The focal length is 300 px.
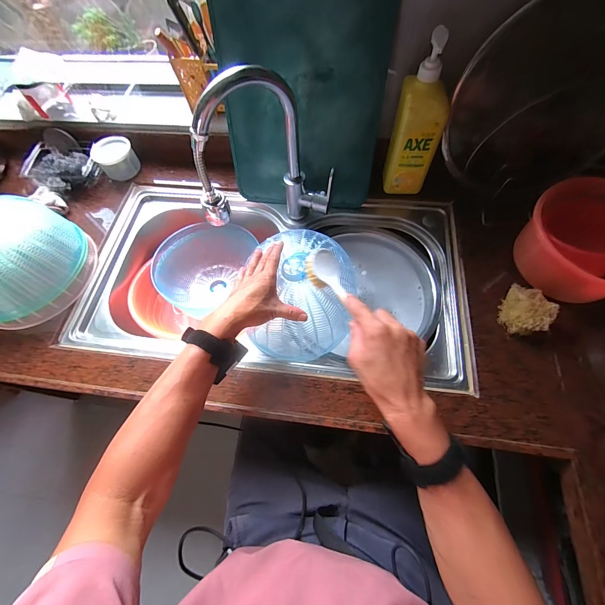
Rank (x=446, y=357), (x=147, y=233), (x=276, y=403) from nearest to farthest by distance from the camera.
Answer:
(x=276, y=403), (x=446, y=357), (x=147, y=233)

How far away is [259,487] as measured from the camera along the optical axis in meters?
0.575

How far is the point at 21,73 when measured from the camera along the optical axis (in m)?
0.651

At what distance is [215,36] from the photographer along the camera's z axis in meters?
0.498

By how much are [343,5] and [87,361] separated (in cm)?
72.7

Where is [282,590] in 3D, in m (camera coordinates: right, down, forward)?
(-0.021, 0.299, 0.309)

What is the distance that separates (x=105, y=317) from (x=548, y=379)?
0.832m

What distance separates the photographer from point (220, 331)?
0.385m

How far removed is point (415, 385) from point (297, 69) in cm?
55.3

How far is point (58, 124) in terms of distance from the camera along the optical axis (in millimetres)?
723

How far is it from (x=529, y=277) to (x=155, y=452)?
66.0cm

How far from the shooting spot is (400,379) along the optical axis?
12.88 inches

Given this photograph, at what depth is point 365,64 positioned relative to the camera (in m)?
0.503

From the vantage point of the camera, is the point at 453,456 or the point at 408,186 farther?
the point at 408,186

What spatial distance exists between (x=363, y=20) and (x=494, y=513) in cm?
68.4

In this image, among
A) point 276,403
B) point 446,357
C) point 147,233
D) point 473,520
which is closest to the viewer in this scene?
point 473,520

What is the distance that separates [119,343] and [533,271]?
30.91 inches

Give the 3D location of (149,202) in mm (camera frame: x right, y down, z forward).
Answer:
(-378, -247, 737)

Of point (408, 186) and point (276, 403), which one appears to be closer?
point (276, 403)

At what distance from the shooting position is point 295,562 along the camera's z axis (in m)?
0.358

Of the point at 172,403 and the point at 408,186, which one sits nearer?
the point at 172,403

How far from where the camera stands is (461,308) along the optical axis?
569 mm

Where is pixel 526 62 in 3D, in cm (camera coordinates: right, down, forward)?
(41.0, -44.0, 54.6)
